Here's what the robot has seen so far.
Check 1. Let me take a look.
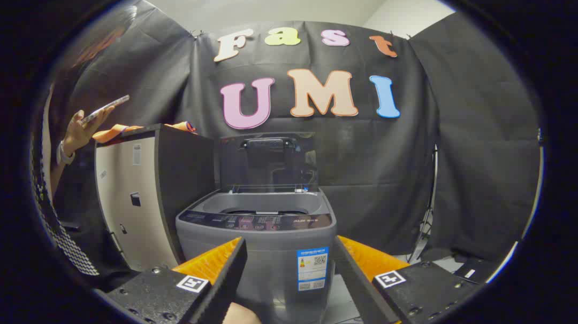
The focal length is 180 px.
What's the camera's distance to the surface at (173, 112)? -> about 0.769 meters
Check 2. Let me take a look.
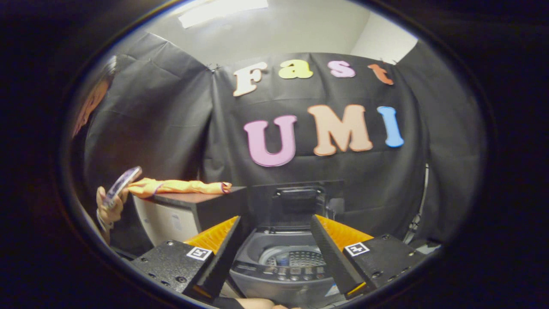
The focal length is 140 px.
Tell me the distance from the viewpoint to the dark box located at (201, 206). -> about 0.242 meters
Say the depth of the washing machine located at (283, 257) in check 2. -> about 0.379 meters
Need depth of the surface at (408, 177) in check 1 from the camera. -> about 0.782 meters
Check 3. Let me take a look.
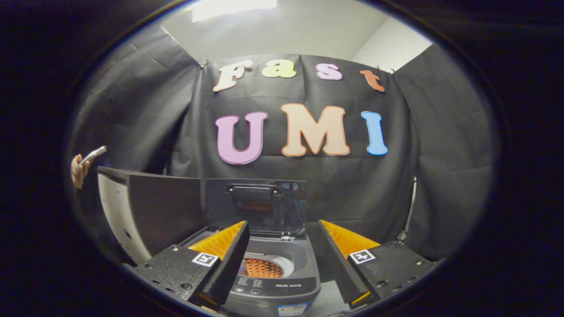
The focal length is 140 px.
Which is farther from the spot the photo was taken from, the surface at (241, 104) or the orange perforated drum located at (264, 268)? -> the surface at (241, 104)
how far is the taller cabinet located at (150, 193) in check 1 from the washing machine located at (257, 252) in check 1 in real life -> about 0.294 meters
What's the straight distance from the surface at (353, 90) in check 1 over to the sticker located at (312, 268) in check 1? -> about 0.878 meters
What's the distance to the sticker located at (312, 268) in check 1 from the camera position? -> about 0.281 meters
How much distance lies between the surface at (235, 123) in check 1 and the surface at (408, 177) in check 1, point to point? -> about 0.952 meters
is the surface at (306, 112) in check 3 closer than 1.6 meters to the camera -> yes
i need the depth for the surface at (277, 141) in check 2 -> about 0.712 meters
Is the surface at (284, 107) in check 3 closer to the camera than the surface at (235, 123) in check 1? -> yes
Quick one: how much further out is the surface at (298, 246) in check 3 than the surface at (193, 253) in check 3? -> about 0.301 meters
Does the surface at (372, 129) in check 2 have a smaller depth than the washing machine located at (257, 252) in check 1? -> no
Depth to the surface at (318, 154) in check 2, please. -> about 0.673 meters
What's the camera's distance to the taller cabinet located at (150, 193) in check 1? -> about 0.314 meters
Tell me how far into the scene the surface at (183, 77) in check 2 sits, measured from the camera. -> about 0.581 meters
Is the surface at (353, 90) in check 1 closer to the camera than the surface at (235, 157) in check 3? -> no
